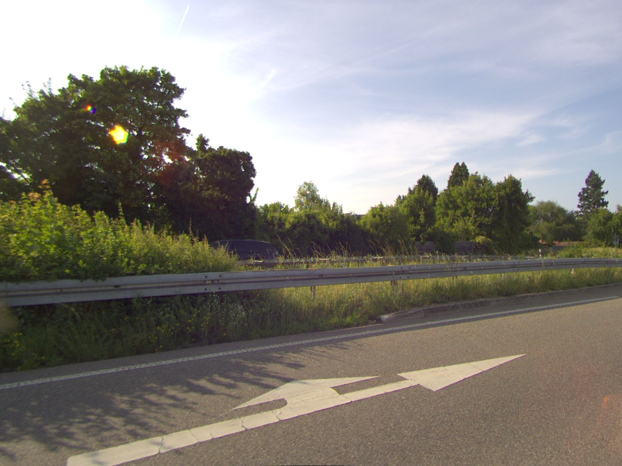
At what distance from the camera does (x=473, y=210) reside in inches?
1789

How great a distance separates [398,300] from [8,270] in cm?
602

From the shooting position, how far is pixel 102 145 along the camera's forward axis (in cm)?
2158

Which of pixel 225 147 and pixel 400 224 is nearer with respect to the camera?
pixel 225 147

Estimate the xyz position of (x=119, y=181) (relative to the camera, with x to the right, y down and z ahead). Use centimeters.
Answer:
(-1046, -272, 2093)

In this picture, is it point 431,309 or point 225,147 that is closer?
point 431,309

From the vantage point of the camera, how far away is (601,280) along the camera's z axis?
11.5 metres

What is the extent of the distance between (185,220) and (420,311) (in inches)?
800

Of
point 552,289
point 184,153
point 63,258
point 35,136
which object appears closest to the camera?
point 63,258

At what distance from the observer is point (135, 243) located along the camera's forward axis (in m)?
6.10

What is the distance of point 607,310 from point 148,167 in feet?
78.5

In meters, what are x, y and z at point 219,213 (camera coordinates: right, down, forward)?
(-6.27, -1.29, 26.13)

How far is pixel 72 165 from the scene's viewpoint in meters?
20.1

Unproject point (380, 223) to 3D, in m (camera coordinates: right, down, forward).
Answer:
(5.83, -0.73, 32.41)

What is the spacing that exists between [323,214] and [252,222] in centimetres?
669

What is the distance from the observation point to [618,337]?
566 centimetres

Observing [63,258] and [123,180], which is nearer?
[63,258]

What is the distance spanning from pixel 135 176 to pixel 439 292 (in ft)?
68.4

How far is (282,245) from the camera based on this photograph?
10.7 metres

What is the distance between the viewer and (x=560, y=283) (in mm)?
10185

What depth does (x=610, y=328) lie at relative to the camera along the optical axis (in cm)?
612

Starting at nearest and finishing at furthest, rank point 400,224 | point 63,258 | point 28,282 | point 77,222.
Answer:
point 28,282 → point 63,258 → point 77,222 → point 400,224

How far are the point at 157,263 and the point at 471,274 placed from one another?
22.1 feet
